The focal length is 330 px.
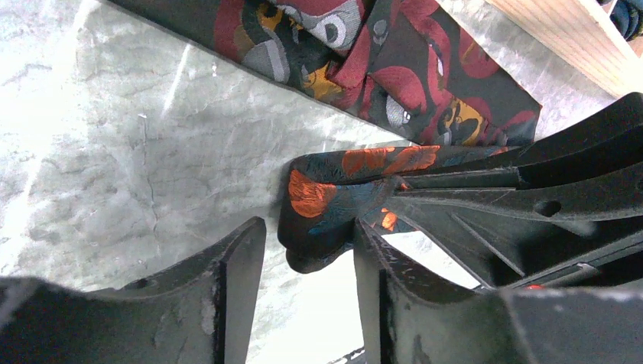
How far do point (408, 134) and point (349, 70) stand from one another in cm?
7.2

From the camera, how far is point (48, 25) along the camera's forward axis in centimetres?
9.0

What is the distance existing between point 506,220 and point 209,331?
14.8cm

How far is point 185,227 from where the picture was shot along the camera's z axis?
13.7 centimetres

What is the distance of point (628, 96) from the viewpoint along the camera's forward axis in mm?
143

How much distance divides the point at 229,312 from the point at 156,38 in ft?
0.289

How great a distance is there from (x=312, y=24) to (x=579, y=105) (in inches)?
14.78

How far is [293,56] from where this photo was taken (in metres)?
0.127

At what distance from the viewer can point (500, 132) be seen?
0.844 ft

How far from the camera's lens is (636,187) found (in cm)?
12.0

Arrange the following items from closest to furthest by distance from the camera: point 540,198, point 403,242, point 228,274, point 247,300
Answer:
point 228,274, point 247,300, point 540,198, point 403,242

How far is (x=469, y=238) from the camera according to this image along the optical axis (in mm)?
183

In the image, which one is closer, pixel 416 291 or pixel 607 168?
pixel 416 291

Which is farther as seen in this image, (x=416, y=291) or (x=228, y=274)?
(x=228, y=274)

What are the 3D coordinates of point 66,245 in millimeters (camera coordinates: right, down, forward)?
(-88, 22, 113)

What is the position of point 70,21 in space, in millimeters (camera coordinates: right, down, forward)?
(-70, -45, 92)

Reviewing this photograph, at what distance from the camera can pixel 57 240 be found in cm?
11.1
